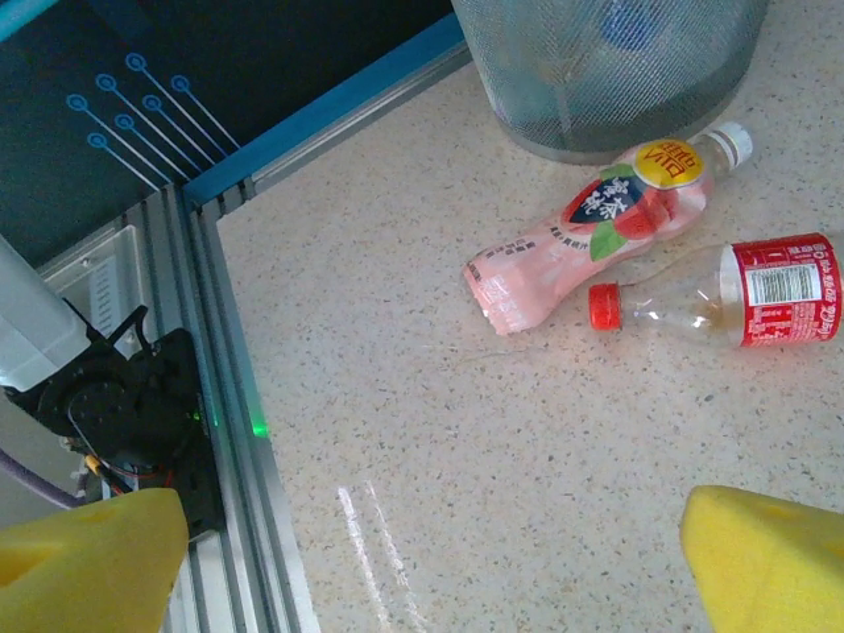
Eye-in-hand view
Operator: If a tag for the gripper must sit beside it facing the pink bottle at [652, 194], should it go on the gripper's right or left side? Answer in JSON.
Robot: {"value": "right"}
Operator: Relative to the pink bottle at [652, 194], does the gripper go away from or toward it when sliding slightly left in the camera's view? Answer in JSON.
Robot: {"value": "away from"}
